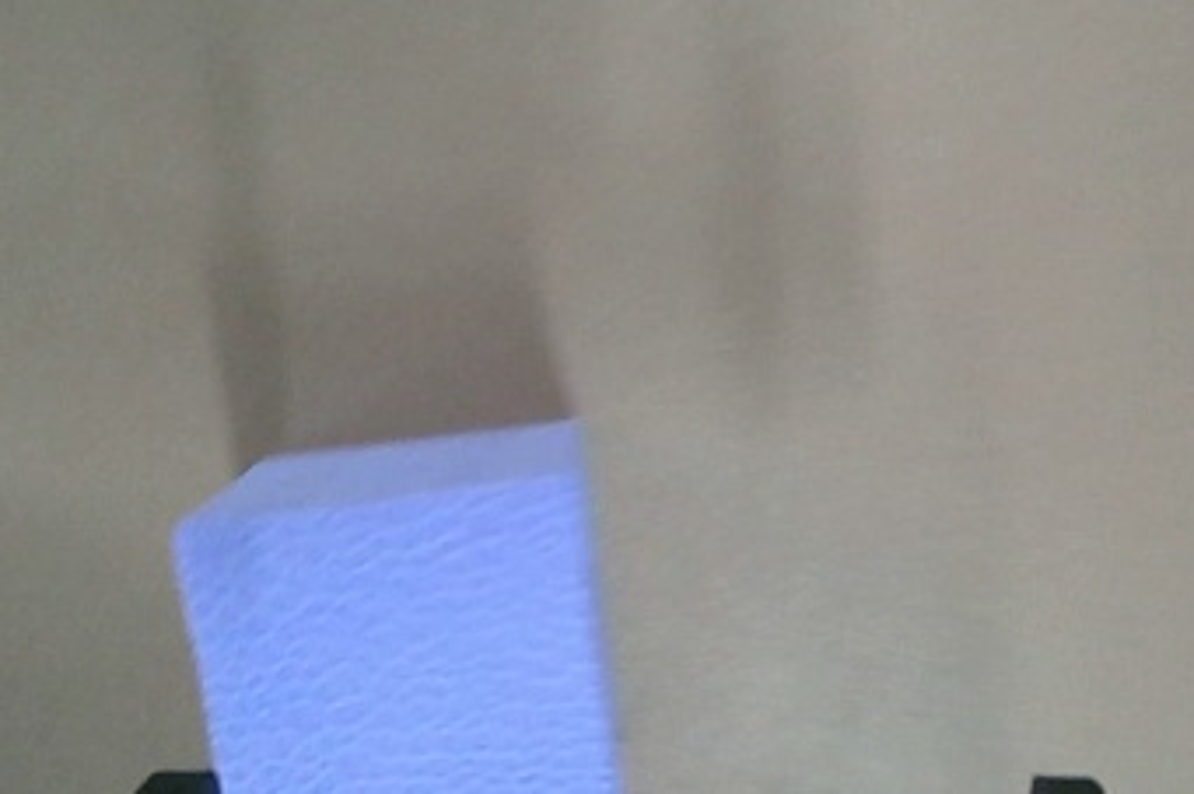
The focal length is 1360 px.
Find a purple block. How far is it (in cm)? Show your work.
Location: (393, 620)
Opposite edges: (206, 692), (598, 644)
Size in pixels = √((598 − 206)² + (692 − 644)²) = 395 px
True size ≈ 5.4 cm
Depth = focal length × true size / size in pixels = 1360 × 5.4 / 395 = 18.6 cm
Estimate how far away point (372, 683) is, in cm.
18.8
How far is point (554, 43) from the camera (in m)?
0.252
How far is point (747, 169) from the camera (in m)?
0.257
